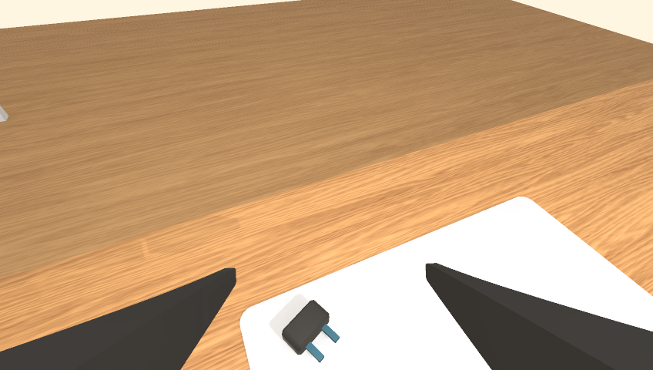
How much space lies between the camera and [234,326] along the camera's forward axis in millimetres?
298

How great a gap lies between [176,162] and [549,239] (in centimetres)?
172.5

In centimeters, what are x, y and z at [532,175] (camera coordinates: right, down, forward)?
(33.0, -1.5, 47.0)

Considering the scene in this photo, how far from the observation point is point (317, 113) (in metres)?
2.055

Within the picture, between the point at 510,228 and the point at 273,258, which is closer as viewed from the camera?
the point at 273,258

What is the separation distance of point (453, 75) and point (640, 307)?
8.476 ft

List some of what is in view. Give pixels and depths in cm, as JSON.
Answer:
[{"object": "plug", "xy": [308, 330], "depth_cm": 27.6}]

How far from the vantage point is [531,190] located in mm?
447

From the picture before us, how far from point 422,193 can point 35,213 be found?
1.795 m

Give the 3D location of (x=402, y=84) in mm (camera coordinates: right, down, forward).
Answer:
(620, -821, 2396)

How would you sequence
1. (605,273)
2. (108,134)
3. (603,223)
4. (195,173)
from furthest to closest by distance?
1. (108,134)
2. (195,173)
3. (603,223)
4. (605,273)

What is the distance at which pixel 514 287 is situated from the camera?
0.333 meters

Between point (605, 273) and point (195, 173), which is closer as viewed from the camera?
point (605, 273)

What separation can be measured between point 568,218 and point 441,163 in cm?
18.5

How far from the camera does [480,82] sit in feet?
8.032

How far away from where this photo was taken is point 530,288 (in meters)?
0.332

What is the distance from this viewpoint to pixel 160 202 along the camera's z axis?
1.450 metres

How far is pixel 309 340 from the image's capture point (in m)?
0.276
